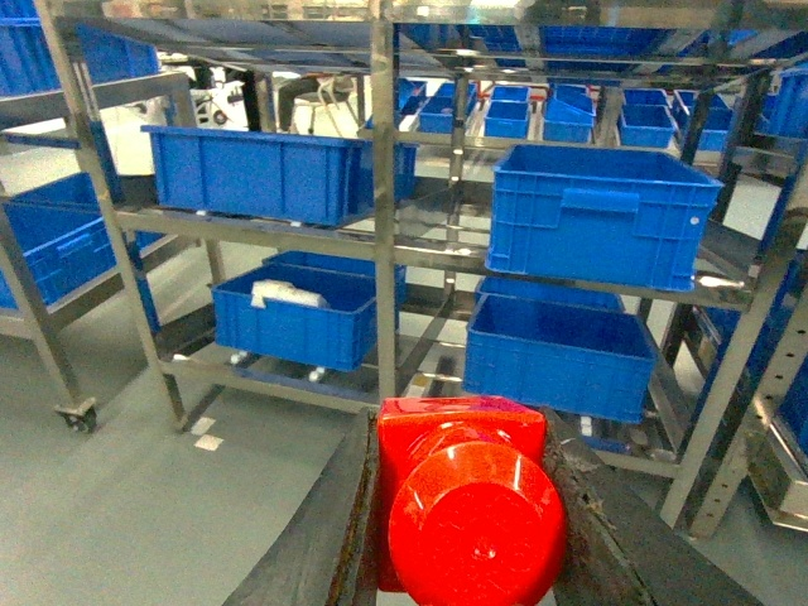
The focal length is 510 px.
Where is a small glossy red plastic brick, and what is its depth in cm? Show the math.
Location: (472, 533)
Opposite edges: (383, 502), (560, 500)
Size in pixels = √((560 − 383)² + (502 − 500)²) = 177 px
Real size ≈ 2.6 cm
Depth = focal length × real size / size in pixels = 510 × 2.6 / 177 = 7.5 cm
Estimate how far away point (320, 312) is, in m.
1.26
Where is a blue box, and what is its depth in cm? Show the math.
Location: (582, 213)
Opposite edges: (493, 203), (704, 225)
Size in pixels = √((704 − 493)² + (225 − 203)²) = 212 px
Real size ≈ 30.7 cm
Depth = focal length × real size / size in pixels = 510 × 30.7 / 212 = 73.9 cm
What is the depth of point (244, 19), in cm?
86.4
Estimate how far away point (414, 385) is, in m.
1.42
